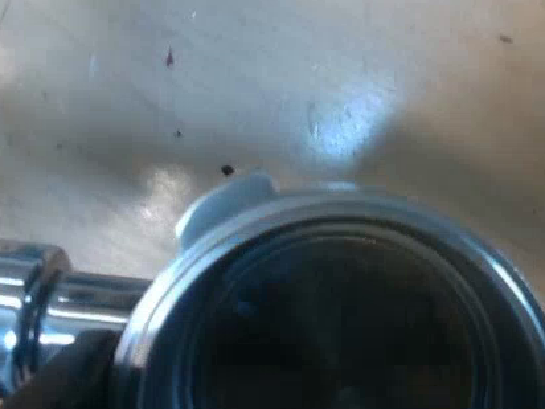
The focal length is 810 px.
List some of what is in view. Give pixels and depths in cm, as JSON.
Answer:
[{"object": "holder", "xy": [5, 307], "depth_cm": 13.7}]

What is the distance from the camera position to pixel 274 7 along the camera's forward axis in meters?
0.247

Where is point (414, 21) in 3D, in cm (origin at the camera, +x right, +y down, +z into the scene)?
(4.3, -5.5, 23.9)

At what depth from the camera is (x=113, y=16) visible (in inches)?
10.16

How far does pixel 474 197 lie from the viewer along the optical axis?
0.243m

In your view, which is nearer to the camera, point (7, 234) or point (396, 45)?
point (396, 45)

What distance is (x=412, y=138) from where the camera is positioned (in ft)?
0.801

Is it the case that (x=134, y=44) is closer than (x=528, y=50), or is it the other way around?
(x=528, y=50)

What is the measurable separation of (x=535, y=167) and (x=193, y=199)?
0.350 ft

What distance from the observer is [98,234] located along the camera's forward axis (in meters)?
0.269

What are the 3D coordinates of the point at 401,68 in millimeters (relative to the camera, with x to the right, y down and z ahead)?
(39, -41, 242)

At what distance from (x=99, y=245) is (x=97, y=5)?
76 mm

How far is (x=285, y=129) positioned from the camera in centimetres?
25.2

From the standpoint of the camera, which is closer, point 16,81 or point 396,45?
point 396,45

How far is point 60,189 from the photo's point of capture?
0.270 metres

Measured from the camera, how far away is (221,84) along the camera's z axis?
0.254 metres

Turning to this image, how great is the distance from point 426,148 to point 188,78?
7.8 cm
